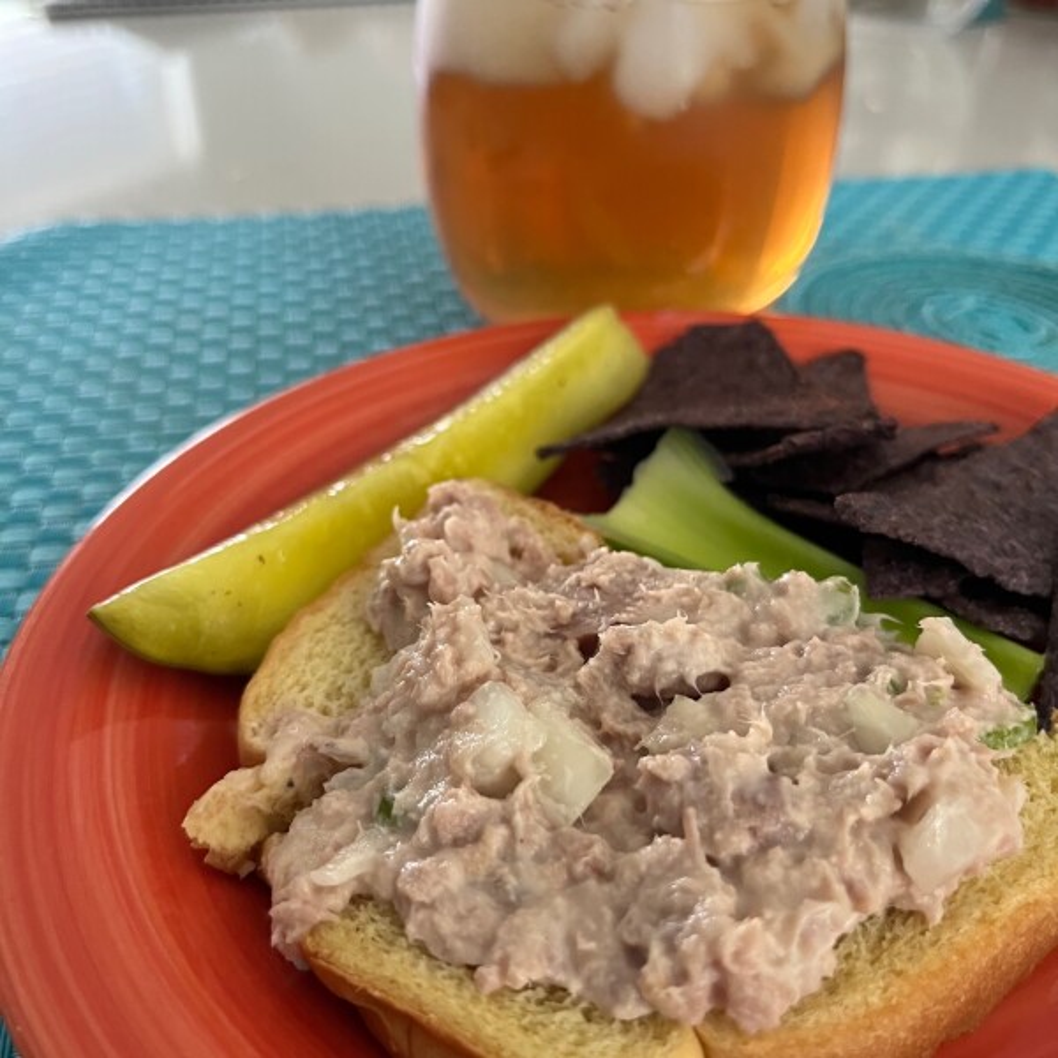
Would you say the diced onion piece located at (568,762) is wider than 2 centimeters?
nope
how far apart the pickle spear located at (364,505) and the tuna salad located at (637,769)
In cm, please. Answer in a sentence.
distance from the pickle spear located at (364,505) to the tuna salad located at (637,769) is roughly 7.8 centimeters
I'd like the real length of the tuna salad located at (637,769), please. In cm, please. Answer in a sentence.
The maximum extent of the tuna salad located at (637,769) is roughly 9.4 centimeters.
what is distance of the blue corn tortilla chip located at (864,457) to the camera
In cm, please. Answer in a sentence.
Seen from the camera, the blue corn tortilla chip located at (864,457) lies at a depth of 29.5 centimeters.
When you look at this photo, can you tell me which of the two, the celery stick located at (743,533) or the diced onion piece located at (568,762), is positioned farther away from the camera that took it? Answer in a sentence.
In terms of distance to the camera, between the celery stick located at (743,533) and the diced onion piece located at (568,762) the larger belongs to the celery stick.
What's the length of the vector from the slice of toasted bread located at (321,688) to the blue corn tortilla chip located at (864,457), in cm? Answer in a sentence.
In the real scene, the slice of toasted bread located at (321,688) and the blue corn tortilla chip located at (864,457) are separated by 9.6 centimeters, point to point.
